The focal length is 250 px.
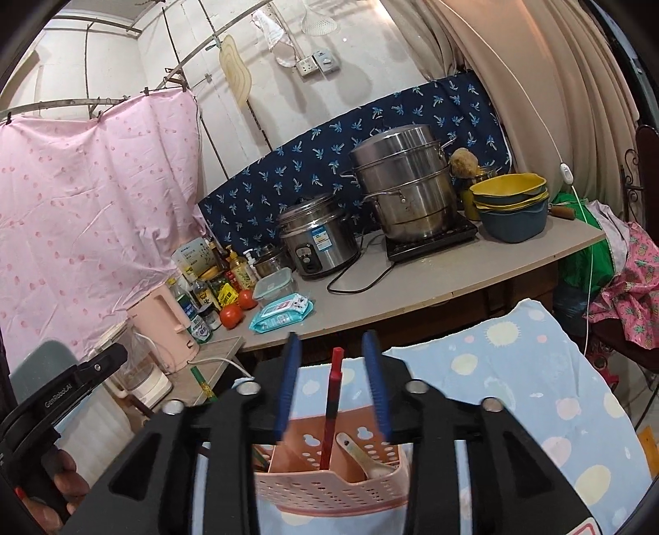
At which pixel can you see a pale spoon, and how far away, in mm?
(361, 453), 225 mm

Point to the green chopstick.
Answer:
[204,385]

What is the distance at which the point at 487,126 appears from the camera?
716 mm

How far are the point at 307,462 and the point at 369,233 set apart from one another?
1009 millimetres

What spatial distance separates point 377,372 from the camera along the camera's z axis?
90 millimetres

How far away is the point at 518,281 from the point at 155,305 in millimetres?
1031

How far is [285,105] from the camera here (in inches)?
39.31

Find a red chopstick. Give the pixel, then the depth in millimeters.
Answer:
[333,403], 197 millimeters

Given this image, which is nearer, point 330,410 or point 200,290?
point 330,410

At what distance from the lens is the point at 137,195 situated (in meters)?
0.832

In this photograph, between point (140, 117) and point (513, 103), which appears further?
point (140, 117)

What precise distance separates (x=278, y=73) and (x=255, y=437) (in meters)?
1.364

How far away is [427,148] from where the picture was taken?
0.602 meters

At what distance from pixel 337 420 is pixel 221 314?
2.399 ft

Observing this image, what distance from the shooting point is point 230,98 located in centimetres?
100.3

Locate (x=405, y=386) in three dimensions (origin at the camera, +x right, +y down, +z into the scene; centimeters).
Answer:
(2.5, 3.7, 7.8)

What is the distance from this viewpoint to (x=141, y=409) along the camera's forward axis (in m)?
0.158

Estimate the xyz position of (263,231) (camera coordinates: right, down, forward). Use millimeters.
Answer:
(-331, -225, 1214)

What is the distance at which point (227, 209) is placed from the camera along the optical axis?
1.166 m

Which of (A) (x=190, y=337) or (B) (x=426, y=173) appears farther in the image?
(A) (x=190, y=337)
